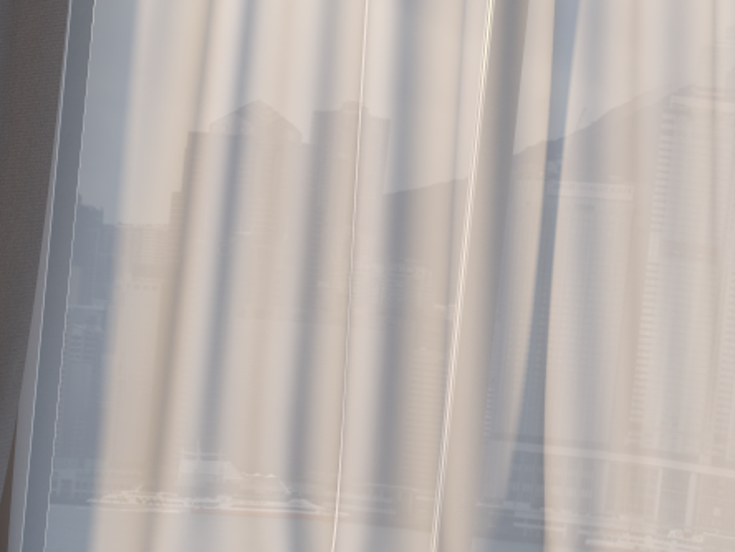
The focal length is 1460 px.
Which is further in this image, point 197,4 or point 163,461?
point 163,461

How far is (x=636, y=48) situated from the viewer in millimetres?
2756

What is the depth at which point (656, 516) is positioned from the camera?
2933mm

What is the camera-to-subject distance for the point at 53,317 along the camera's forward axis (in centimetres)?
264

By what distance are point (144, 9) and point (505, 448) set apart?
104 centimetres

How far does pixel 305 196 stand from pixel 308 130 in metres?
0.12

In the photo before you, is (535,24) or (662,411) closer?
(535,24)

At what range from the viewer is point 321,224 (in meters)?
2.65

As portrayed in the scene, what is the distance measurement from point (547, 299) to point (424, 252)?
0.96 feet

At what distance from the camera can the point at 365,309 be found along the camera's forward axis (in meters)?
2.78

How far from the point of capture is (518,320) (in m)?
2.74

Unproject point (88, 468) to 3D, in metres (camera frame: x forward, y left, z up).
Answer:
(2.67, 0.48, -0.33)

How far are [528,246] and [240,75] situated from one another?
0.61 meters

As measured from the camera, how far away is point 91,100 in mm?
2592

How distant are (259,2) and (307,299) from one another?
539 mm

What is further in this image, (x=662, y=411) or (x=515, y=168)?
(x=662, y=411)

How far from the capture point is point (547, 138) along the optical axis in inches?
107

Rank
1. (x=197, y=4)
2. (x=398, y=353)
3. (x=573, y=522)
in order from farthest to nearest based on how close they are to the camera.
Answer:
(x=573, y=522) > (x=398, y=353) > (x=197, y=4)

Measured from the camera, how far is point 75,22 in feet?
8.40

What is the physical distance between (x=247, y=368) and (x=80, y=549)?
1.38 ft

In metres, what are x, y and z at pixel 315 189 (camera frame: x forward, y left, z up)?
(2.66, 0.09, 0.16)

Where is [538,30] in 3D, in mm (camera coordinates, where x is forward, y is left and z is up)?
(2664, -316, 454)

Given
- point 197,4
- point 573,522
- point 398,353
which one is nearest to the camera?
point 197,4
